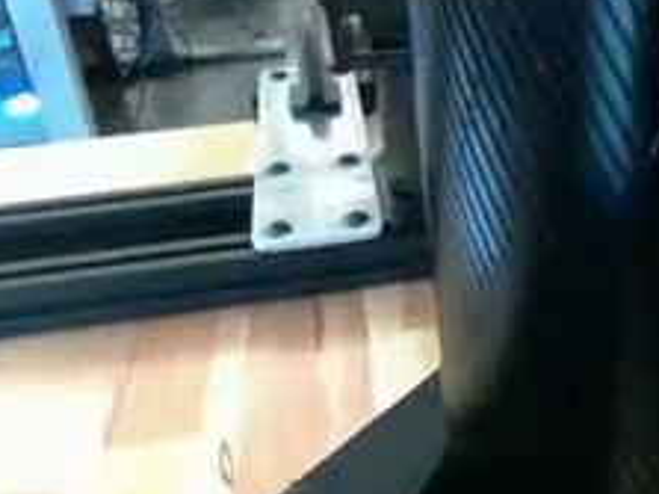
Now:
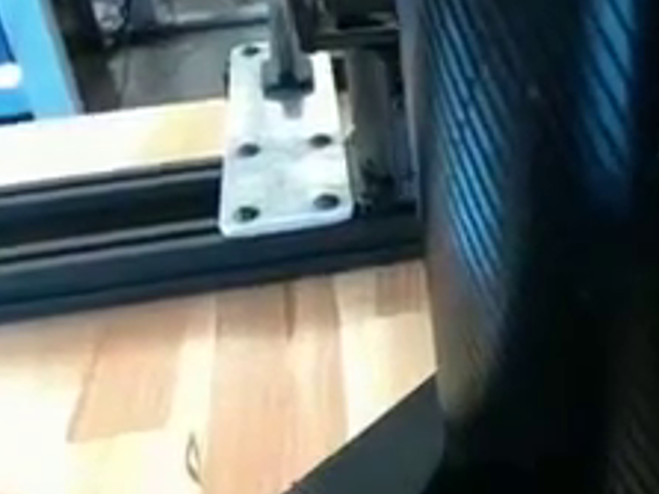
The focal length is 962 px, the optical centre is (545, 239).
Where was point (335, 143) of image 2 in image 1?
[363, 162]
